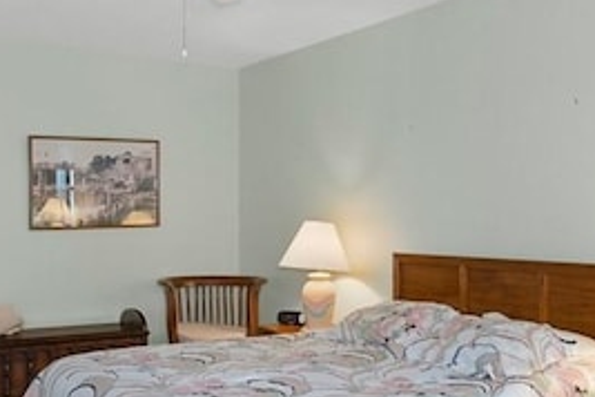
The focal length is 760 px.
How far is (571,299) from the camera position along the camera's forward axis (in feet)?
11.3

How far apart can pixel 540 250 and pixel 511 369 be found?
96 cm

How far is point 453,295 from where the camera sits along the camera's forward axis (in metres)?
4.04

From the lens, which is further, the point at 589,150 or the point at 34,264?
the point at 34,264

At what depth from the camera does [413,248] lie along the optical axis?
14.5 ft

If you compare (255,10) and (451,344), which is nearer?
(451,344)

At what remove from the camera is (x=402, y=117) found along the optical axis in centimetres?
453

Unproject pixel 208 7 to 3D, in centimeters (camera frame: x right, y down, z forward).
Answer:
(-51, -108, 443)

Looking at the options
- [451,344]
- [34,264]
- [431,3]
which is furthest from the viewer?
[34,264]

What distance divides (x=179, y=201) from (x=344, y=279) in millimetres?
1596

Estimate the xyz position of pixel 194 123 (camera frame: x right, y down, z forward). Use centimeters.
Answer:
(-79, -57, 593)

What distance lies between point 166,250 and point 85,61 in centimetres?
149

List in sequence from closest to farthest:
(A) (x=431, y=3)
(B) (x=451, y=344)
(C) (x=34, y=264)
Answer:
(B) (x=451, y=344) → (A) (x=431, y=3) → (C) (x=34, y=264)

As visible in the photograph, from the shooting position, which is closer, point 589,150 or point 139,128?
point 589,150

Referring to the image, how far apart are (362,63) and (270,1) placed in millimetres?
825

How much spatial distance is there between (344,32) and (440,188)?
1.33 m

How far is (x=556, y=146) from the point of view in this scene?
143 inches

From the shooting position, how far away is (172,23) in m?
4.76

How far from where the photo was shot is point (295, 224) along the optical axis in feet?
17.9

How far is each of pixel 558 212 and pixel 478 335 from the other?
0.85m

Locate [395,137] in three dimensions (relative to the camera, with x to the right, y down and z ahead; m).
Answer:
(0.58, -0.36, 4.58)

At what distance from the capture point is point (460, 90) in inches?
164

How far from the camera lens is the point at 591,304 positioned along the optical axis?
337 cm
